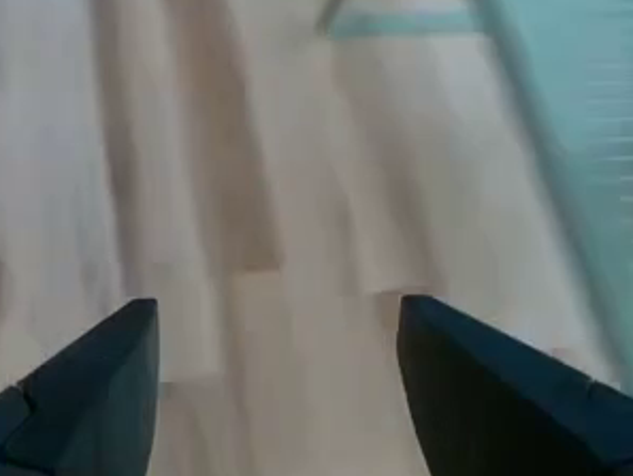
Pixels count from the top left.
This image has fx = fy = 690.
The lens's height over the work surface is 34 centimetres.
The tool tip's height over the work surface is 24 centimetres.
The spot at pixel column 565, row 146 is 15 centimetres above the work surface.
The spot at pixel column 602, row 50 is 15 centimetres above the work surface.
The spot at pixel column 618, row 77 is 15 centimetres above the work surface.
